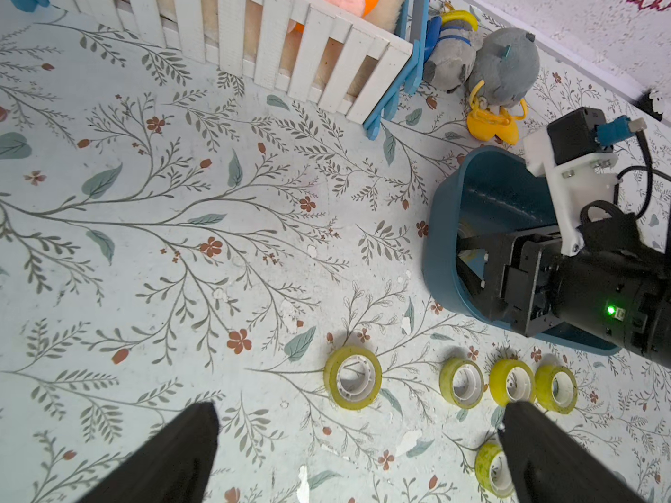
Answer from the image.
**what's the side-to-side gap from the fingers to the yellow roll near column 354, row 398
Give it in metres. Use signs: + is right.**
-0.012

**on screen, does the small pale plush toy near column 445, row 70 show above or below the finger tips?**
above

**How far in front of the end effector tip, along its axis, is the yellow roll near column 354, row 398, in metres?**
0.125

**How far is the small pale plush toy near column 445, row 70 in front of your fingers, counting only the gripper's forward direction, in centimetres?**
34.4

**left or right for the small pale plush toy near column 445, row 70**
right

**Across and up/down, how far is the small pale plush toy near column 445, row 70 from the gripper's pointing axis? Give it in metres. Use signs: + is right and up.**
(0.088, 0.085)

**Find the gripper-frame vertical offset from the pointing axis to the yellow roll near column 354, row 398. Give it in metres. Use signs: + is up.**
-0.152

